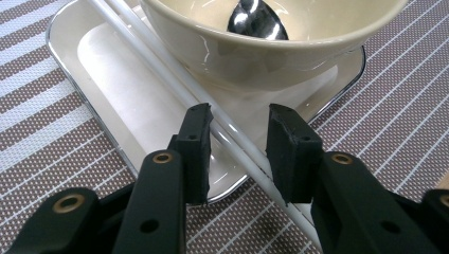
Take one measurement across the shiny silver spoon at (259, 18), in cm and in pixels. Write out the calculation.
Real span ≈ 2.8 cm
Edge pixels: (231, 15), (279, 21)
Apparent span = sqrt((279 - 231)^2 + (21 - 15)^2) = 48 px
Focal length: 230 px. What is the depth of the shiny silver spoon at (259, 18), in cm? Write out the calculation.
Distance = focal length * real span / apparent span = 230 * 2.8 / 48 = 13.4 cm
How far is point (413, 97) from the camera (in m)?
0.148
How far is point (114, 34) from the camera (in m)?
0.154
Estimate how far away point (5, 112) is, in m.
0.132
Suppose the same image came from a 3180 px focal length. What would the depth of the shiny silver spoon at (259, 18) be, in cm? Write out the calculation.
Distance = focal length * real span / apparent span = 3180 * 2.8 / 48 = 185.5 cm
